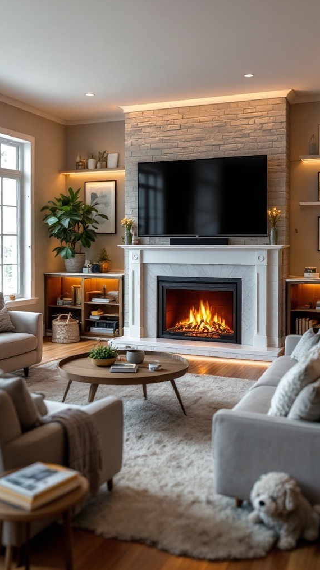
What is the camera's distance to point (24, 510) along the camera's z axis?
165cm

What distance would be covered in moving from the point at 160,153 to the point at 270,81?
5.31 ft

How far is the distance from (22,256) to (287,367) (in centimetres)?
431

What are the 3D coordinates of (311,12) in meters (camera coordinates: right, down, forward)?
(1.16, -2.08, 3.97)

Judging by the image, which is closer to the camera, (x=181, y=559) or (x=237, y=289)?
(x=181, y=559)

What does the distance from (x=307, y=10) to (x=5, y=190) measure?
4125 mm

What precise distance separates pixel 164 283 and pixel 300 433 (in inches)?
173

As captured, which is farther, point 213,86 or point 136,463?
point 213,86

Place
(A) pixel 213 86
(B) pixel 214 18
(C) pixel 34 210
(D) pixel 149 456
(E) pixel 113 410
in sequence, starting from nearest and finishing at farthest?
(E) pixel 113 410 < (D) pixel 149 456 < (B) pixel 214 18 < (A) pixel 213 86 < (C) pixel 34 210

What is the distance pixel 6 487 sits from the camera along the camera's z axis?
1734 millimetres

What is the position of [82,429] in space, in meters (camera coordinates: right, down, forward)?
(-0.35, 0.65, 2.35)

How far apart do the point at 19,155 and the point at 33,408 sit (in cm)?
519

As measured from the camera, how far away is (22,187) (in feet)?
22.4

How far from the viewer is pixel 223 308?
6.44 metres

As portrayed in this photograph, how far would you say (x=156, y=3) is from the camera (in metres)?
3.83

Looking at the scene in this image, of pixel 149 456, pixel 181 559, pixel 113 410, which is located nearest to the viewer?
pixel 181 559

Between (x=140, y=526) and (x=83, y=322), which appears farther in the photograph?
(x=83, y=322)

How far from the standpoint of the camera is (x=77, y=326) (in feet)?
22.7

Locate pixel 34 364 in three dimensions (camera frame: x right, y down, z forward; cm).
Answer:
(-129, 81, 532)

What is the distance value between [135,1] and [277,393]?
118 inches

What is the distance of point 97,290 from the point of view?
295 inches

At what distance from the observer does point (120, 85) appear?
19.0ft

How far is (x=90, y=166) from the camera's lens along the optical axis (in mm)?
7305
